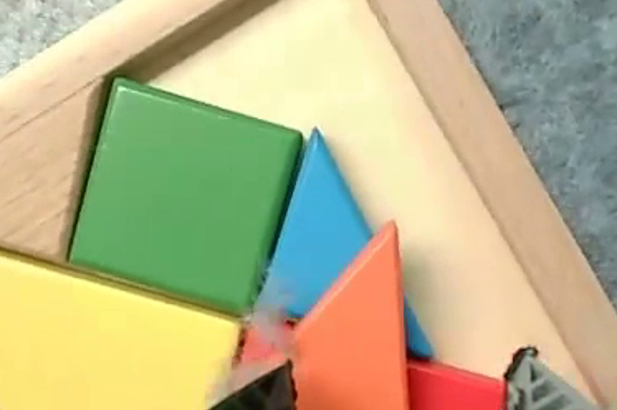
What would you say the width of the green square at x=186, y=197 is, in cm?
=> 3.6 cm.
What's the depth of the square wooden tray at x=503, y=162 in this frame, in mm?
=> 137 mm.
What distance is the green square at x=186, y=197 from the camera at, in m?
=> 0.137 m.
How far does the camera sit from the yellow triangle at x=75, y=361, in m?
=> 0.141 m.
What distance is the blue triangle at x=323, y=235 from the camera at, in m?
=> 0.138 m.
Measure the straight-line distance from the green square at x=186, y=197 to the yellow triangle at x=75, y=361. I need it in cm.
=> 3.8 cm.
